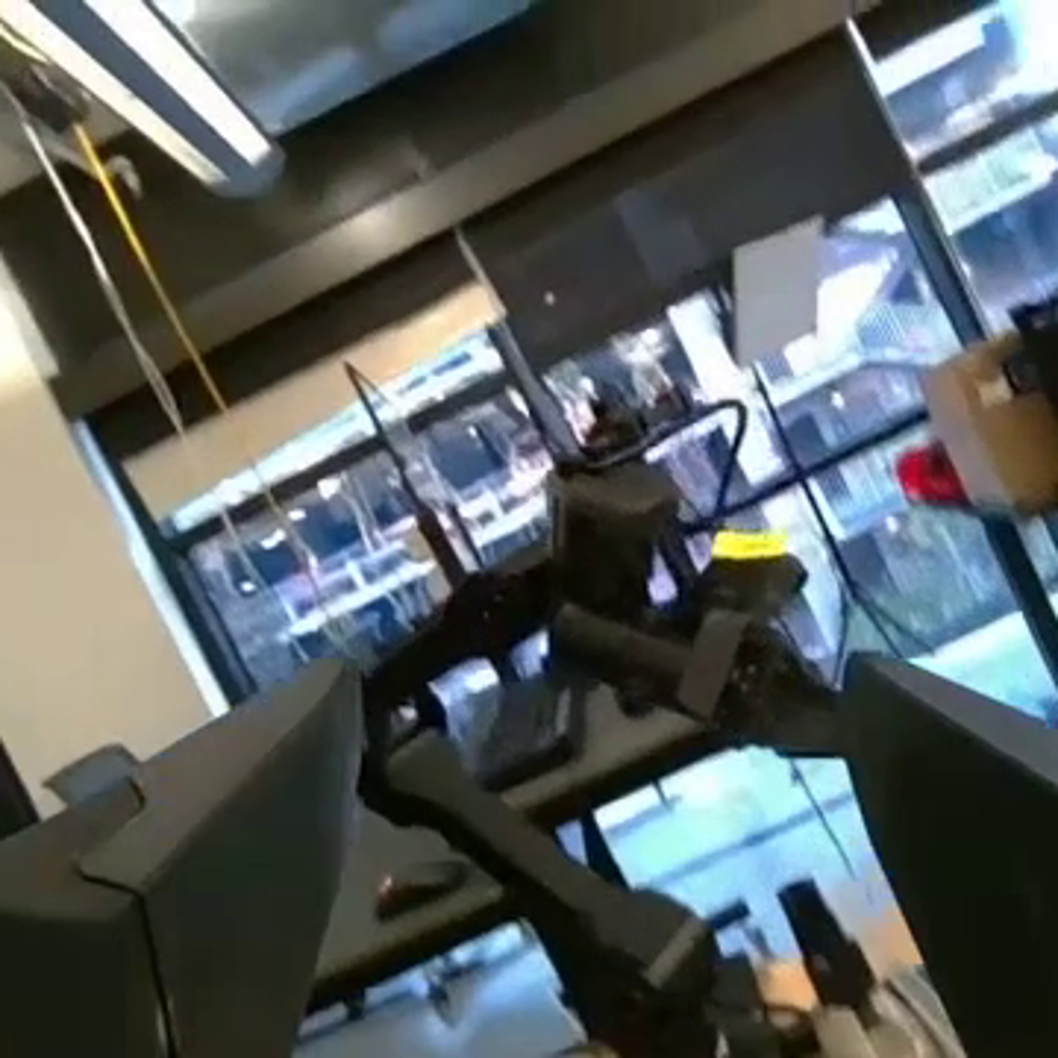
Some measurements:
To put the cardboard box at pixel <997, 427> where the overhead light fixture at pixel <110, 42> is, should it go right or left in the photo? Left
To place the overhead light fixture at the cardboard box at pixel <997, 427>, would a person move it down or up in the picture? Down
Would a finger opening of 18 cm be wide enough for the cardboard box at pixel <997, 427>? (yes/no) No
